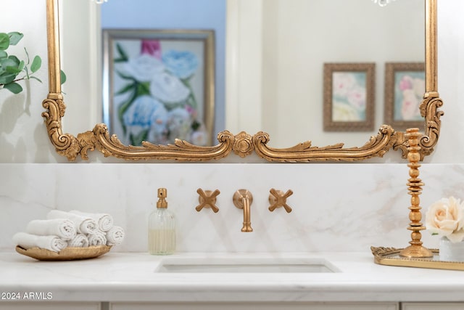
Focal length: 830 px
Determine whether the glass soap dispenser is wider than 0.037m.
A. Yes
B. No
A
hmm, the rolled white towel at (39, 242) or the brass candlestick, which one is actually larger
A. the rolled white towel
B. the brass candlestick
B
Figure out the length of the undermount sink basin.
A. 0.24m
B. 0.49m
B
Next: overall length of the gold tray at (64, 253).
A. 0.24m
B. 0.37m
A
The glass soap dispenser, length end to end?
A. 0.06m
B. 0.32m
C. 0.18m
D. 0.10m
C
Checking: how far is the gold tray at (64, 253) from my camera right now?
A. 3.80m
B. 2.14m
B
